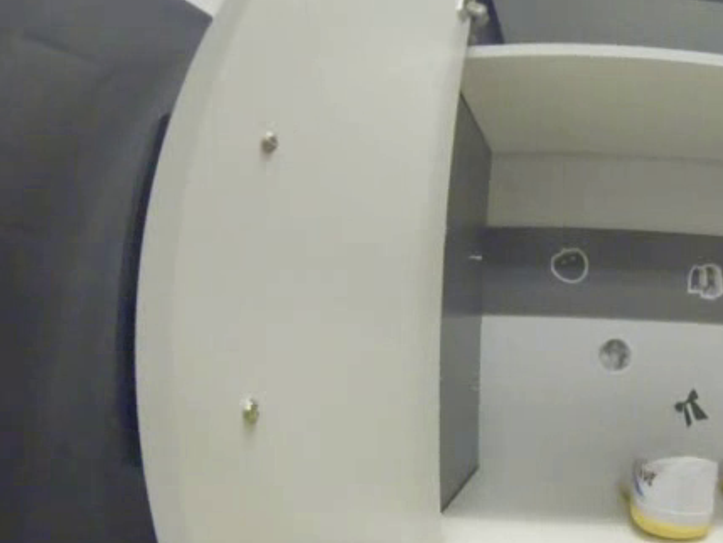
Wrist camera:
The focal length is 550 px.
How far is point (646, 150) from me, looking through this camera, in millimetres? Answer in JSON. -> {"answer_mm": 573}
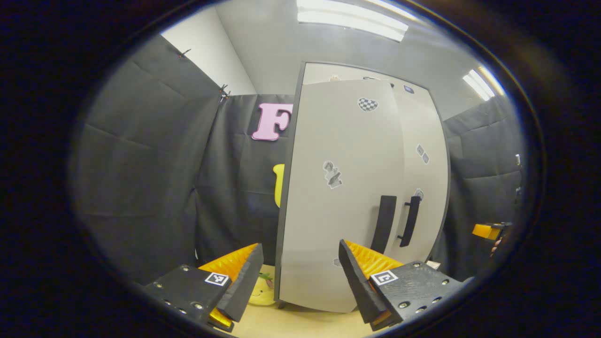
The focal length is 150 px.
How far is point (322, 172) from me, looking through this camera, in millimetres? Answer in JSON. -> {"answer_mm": 355}
